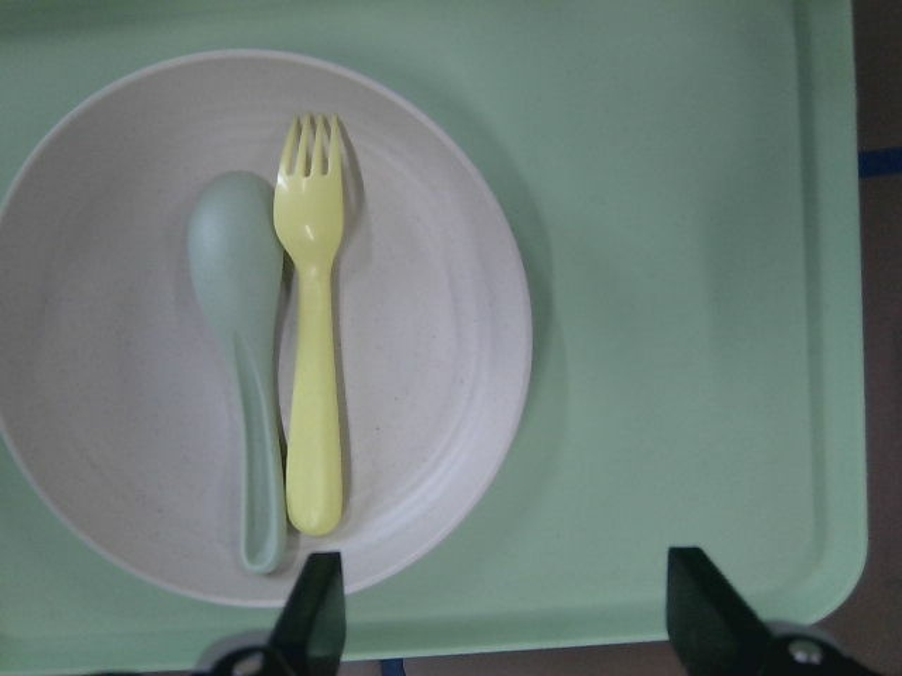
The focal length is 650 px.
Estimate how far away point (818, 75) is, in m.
0.242
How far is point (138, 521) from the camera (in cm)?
26.2
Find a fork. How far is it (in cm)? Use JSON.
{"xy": [307, 203], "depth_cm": 23.5}
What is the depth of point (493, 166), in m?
0.249
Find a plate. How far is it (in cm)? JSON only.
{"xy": [120, 421], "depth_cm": 26.0}
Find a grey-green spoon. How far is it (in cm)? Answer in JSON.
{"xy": [236, 257], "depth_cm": 24.4}
